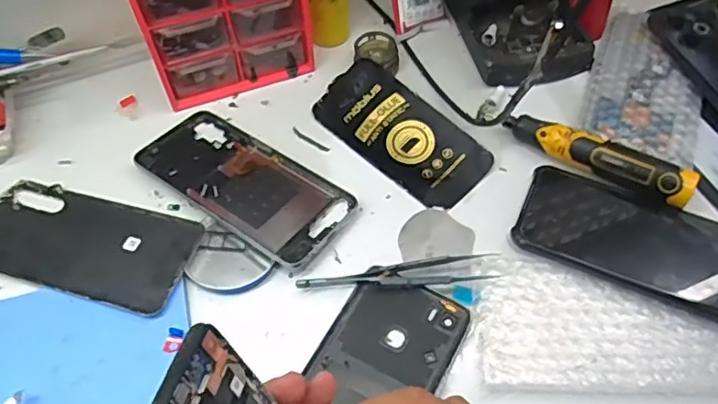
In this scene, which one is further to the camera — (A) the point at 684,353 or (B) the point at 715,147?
(B) the point at 715,147

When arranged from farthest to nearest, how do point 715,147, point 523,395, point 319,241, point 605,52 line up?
point 605,52, point 715,147, point 319,241, point 523,395

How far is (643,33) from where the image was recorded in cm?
52.5

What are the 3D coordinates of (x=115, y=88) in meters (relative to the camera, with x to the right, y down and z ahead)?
(-0.206, -0.096, 0.510)

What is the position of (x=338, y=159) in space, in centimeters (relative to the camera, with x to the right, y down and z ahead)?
(-1.5, -3.3, 46.2)

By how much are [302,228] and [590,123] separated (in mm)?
242

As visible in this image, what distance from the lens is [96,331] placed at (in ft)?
1.244

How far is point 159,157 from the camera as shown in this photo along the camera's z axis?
45.8 cm

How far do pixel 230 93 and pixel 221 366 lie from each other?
321mm

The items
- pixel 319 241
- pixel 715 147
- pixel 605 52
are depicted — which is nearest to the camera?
pixel 319 241

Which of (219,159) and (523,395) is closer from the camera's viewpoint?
(523,395)

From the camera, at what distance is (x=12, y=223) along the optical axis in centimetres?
43.2

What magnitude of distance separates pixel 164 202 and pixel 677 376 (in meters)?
0.361

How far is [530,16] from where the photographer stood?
53.5 centimetres

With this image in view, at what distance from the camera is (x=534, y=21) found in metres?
0.530

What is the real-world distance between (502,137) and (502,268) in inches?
4.63

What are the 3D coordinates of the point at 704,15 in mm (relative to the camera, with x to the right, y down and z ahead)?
(318, -172, 530)

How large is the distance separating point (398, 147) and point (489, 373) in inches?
7.40

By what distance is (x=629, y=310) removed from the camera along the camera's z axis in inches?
15.07

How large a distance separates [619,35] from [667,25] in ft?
0.135

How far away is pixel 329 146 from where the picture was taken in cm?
47.1

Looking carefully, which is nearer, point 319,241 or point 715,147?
point 319,241

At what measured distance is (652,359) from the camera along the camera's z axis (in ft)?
1.181
